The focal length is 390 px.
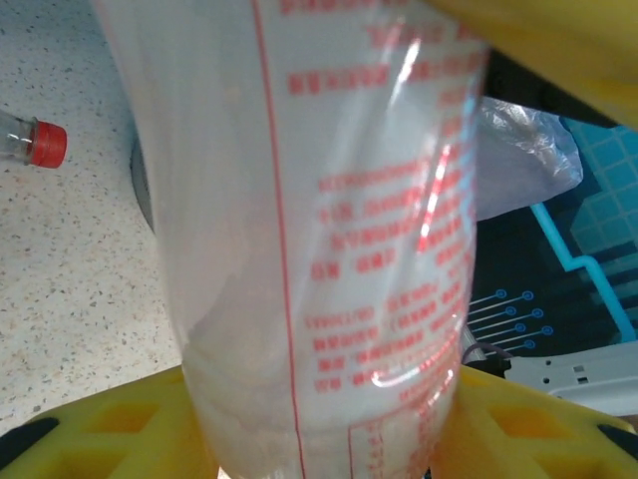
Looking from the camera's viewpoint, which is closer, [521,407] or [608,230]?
[521,407]

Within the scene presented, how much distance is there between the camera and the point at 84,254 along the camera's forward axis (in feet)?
0.92

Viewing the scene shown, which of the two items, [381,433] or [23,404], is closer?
[381,433]

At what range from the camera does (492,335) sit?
2.374 ft

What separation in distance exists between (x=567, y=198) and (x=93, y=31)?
659 millimetres

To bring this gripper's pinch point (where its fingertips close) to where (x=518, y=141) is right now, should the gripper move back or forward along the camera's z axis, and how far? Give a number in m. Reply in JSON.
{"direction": "forward", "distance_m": 0.096}

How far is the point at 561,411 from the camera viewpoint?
66 millimetres

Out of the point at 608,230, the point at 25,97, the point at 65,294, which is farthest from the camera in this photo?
the point at 608,230

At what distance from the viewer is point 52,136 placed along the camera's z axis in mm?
252

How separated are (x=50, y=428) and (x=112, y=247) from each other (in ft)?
0.88

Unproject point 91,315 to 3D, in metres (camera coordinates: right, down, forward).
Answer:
(-0.159, 0.054, 0.268)

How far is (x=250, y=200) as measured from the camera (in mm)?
49

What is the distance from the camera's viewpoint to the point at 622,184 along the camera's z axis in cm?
55.9

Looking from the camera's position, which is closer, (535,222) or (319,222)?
(319,222)

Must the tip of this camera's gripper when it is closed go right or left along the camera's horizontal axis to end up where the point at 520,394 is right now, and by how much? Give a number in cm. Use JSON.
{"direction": "right", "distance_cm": 3.6}

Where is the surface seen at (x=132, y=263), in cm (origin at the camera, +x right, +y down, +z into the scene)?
(-14.8, 2.0, 30.5)

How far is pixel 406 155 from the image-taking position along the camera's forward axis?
0.05 meters

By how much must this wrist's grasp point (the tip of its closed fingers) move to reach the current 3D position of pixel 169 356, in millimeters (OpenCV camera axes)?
(-116, 57, 205)

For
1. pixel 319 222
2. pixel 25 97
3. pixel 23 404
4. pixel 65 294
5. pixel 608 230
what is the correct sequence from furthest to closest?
pixel 608 230, pixel 25 97, pixel 65 294, pixel 23 404, pixel 319 222

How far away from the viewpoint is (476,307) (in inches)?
28.44

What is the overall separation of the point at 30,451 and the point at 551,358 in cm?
43.0

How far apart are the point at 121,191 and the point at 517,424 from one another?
1.092 feet

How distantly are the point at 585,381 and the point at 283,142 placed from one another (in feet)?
1.34

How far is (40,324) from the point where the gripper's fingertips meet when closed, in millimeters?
235

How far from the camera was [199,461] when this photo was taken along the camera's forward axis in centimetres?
7.2

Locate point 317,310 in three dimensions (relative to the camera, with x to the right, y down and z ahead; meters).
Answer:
(0.000, 0.010, 0.052)
